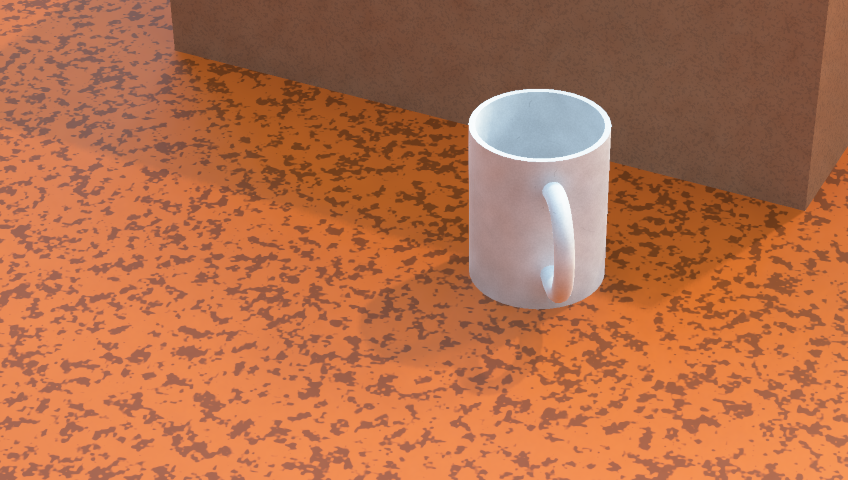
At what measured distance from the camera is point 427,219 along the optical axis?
3.450 ft

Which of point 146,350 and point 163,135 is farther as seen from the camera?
point 163,135

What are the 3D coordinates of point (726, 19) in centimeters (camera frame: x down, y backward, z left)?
(-11.3, -101.6, -15.5)

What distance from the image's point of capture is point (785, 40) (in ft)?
3.30

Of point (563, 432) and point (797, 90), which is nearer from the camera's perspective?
point (563, 432)

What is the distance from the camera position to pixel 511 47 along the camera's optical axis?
1089mm

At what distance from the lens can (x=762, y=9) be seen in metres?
1.00

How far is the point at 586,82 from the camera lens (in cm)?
107.7

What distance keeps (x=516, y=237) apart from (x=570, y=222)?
46 millimetres

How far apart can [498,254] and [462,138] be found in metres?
0.16

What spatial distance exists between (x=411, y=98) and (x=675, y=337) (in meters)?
0.26

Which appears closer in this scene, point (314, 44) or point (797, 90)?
point (797, 90)

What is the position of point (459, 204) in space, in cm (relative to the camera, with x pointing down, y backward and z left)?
(-1.9, -106.3, -1.9)

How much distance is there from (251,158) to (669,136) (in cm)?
23.1

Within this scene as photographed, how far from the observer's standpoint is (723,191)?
3.511 ft

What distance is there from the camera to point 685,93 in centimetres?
105.1

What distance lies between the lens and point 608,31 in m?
1.05
